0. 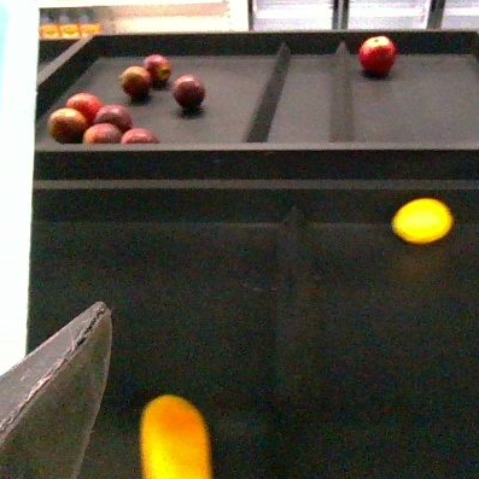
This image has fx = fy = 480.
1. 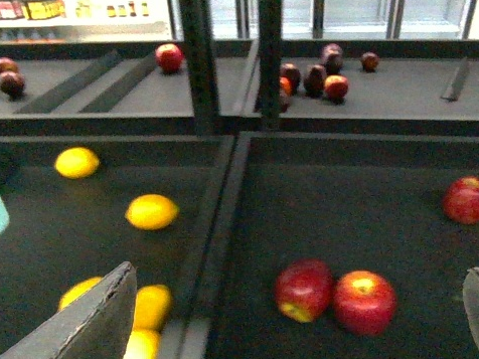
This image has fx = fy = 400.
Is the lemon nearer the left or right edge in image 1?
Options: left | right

left

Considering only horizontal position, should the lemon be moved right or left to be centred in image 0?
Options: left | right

left

